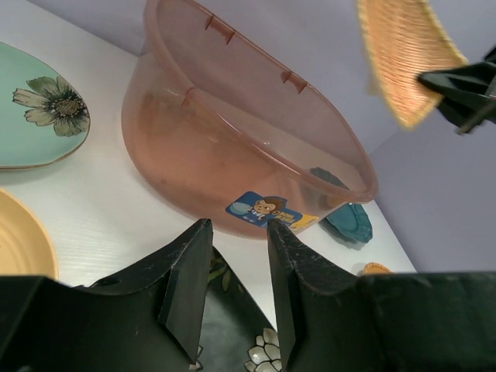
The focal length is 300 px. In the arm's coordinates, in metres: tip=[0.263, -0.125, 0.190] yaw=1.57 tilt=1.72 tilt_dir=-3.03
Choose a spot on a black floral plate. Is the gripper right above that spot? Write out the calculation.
Black floral plate: at (238, 340)
Spot straight below the gripper: (108, 351)
Error right in the image: about 0.122 m
Error up in the image: about 0.036 m
Image right, in the arm's axes = (cos(yaw), sin(yaw)) = (cos(1.57), sin(1.57)) = (0.001, 1.000)
Image up, in the arm's axes = (-sin(yaw), cos(yaw)) = (-1.000, 0.001)
Move = error right * image right + error up * image up = 0.122 * (0.001, 1.000) + 0.036 * (-1.000, 0.001) = (-0.036, 0.122) m
Goal = tip + move = (0.263, -0.125) + (-0.036, 0.122) = (0.227, -0.003) m
Distance to move = sqrt((-0.036)^2 + 0.122^2) = 0.127 m
Lined up (within 0.02 m)? 0.127 >= 0.02, so no
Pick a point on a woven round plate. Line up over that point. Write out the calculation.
Woven round plate: at (408, 43)
Spot straight below the gripper: (108, 351)
Error right in the image: about 0.157 m
Error up in the image: about 0.289 m
Image right, in the arm's axes = (cos(yaw), sin(yaw)) = (cos(1.57), sin(1.57)) = (0.001, 1.000)
Image up, in the arm's axes = (-sin(yaw), cos(yaw)) = (-1.000, 0.001)
Move = error right * image right + error up * image up = 0.157 * (0.001, 1.000) + 0.289 * (-1.000, 0.001) = (-0.289, 0.157) m
Goal = tip + move = (0.263, -0.125) + (-0.289, 0.157) = (-0.026, 0.032) m
Distance to move = sqrt((-0.289)^2 + 0.157^2) = 0.329 m
Lined up before the move (within 0.02 m)? 0.329 >= 0.02, so no
